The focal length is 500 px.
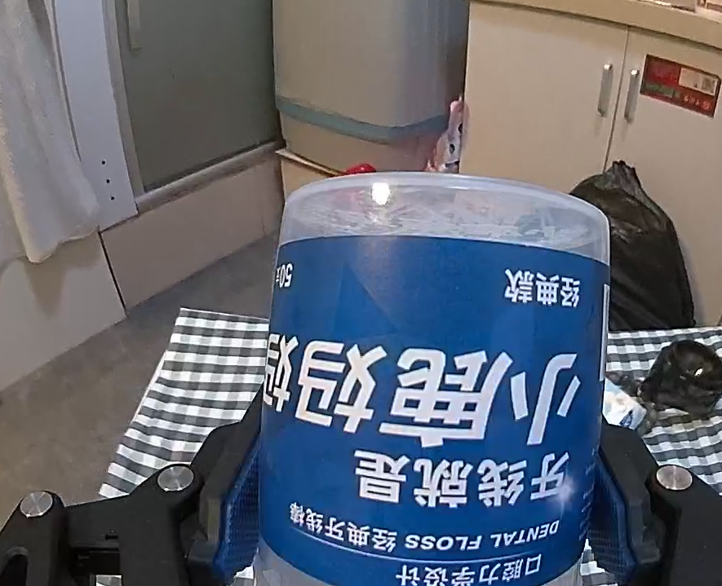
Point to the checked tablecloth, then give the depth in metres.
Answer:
(181, 387), 0.413 metres

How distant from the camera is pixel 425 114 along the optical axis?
3.652 ft

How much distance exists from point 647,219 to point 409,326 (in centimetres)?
87.1

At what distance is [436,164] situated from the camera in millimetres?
1139

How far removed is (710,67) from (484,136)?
522 millimetres

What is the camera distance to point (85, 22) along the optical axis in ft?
2.873

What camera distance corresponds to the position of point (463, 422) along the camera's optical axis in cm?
6.2

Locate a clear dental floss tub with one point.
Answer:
(434,428)

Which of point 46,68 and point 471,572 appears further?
point 46,68

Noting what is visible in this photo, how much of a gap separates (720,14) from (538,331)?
3.086 feet

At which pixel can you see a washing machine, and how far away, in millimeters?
(385, 4), 927 millimeters

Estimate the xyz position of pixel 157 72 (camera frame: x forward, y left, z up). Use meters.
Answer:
(1.089, 0.520, 0.529)

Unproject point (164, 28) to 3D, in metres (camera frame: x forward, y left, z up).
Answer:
(1.037, 0.498, 0.625)

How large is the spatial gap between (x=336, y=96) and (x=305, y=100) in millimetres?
124

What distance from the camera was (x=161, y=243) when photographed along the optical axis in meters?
1.312

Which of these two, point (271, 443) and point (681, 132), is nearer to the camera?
point (271, 443)

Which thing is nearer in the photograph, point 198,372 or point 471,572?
point 471,572

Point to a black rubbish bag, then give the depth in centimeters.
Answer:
(638, 248), 78.5 centimeters

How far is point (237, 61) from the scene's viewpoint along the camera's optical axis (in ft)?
4.029

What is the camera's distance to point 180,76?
1.141 metres

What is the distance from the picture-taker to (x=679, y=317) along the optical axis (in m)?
0.774
